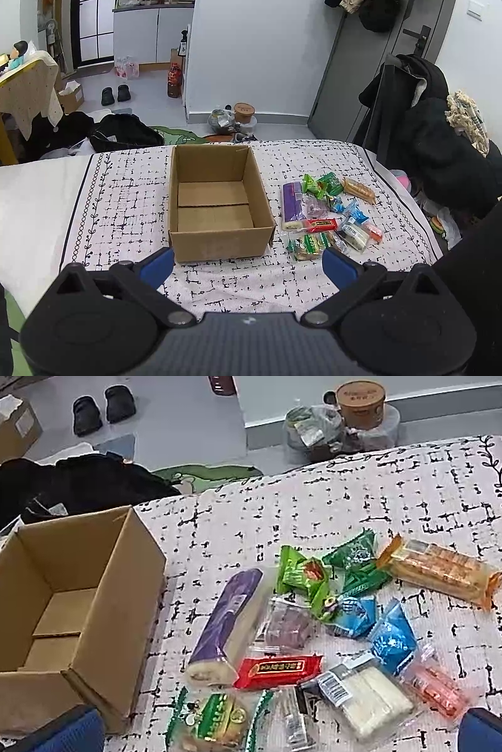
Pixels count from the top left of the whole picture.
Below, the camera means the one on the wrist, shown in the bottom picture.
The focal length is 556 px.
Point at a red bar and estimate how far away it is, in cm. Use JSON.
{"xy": [278, 671], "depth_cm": 43.6}
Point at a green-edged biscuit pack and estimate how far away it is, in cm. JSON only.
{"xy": [213, 723], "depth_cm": 41.3}
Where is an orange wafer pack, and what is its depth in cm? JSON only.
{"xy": [442, 570], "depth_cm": 44.8}
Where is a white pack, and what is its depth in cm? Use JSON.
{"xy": [363, 692], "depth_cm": 39.2}
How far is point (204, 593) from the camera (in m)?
0.553
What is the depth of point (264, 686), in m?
0.441
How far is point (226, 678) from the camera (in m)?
0.451
